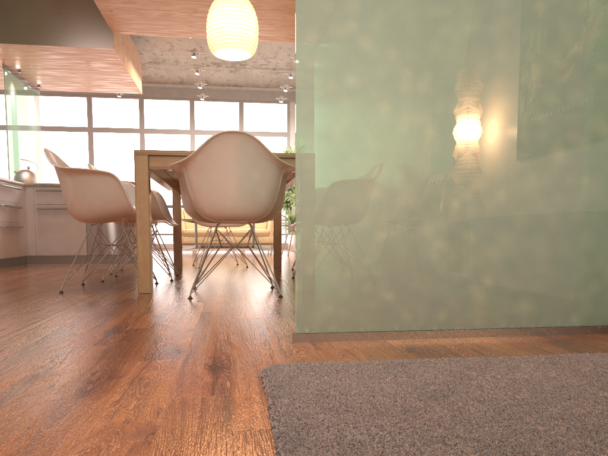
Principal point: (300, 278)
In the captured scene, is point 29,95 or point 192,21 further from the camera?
point 29,95

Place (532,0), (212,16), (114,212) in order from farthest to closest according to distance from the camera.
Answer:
(212,16)
(114,212)
(532,0)

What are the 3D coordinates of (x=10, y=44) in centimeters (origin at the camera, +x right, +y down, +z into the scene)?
(-351, -283, 635)

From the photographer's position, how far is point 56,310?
237cm

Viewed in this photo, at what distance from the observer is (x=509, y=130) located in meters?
1.71

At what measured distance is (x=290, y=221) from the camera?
10458mm

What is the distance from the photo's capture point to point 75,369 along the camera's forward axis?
1343 mm

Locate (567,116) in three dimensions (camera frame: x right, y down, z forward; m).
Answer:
(0.88, -0.54, 1.73)

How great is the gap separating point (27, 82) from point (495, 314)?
8.34m

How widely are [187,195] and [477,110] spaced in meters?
1.86

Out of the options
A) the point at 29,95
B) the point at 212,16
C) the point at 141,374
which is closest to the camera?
the point at 141,374

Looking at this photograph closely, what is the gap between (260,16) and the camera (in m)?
5.93

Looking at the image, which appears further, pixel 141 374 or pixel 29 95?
pixel 29 95

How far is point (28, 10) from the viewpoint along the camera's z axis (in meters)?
6.31

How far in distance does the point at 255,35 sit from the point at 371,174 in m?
2.94

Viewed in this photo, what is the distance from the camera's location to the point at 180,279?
155 inches

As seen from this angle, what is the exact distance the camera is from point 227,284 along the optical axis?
3578 mm

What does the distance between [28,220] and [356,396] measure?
229 inches

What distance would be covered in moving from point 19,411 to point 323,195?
102 cm

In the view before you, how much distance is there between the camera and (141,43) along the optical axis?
27.7ft

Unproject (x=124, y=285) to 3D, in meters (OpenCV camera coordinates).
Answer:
(-1.16, 0.05, 3.46)

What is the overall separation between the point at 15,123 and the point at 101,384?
7.59 metres

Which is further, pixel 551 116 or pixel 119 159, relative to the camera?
pixel 119 159
